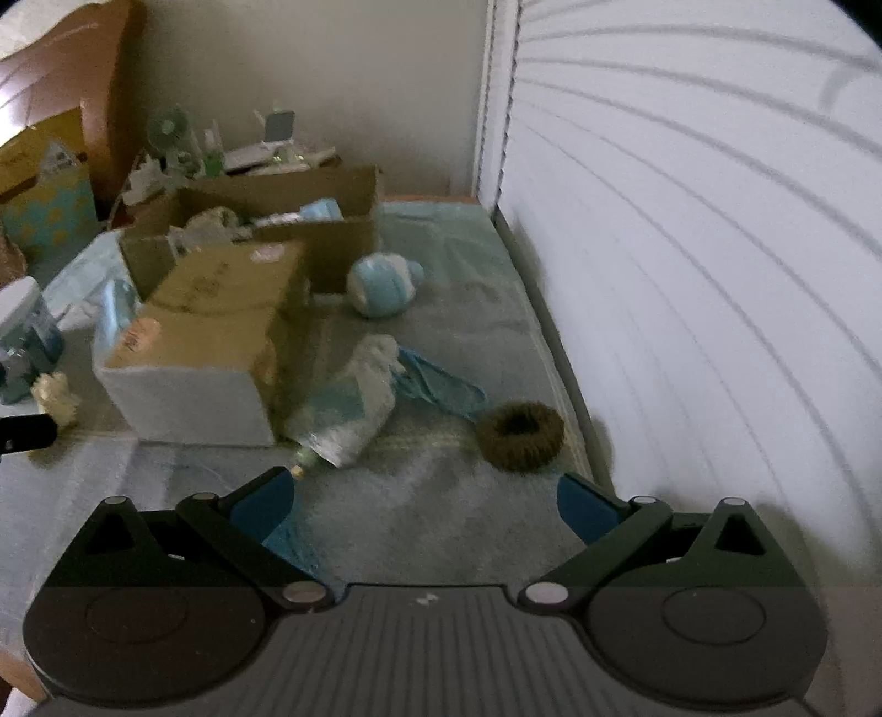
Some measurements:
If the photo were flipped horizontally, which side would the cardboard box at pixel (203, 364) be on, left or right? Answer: right
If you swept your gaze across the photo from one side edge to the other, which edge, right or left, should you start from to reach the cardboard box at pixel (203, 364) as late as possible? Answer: right
